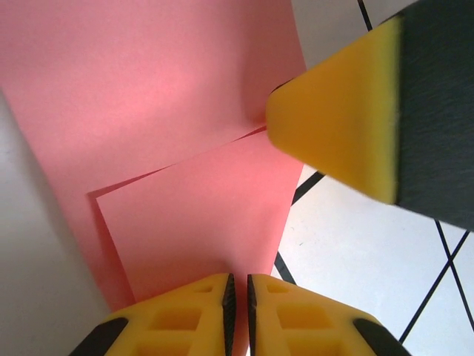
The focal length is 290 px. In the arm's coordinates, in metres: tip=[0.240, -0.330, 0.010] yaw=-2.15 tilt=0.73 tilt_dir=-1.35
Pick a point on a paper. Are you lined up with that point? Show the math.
Paper: at (121, 89)
Where the gripper would land if lowered straight down: (240, 286)
Gap right in the picture ≈ -0.036 m
Gap up in the picture ≈ 0.059 m
Picture right, in the arm's axes = (cos(yaw), sin(yaw)) = (cos(-2.15), sin(-2.15)) = (-0.547, -0.837)
Picture up, in the arm's axes = (-sin(yaw), cos(yaw)) = (0.837, -0.547)
Move = gap right * picture right + gap up * picture up = -0.036 * (-0.547, -0.837) + 0.059 * (0.837, -0.547) = (0.069, -0.002) m
Target = tip + move = (0.240, -0.330) + (0.069, -0.002) = (0.309, -0.332) m
Distance to move = sqrt(0.069^2 + (-0.002)^2) = 0.069 m
Lined up (within 0.02 m)? 0.069 >= 0.02, so no
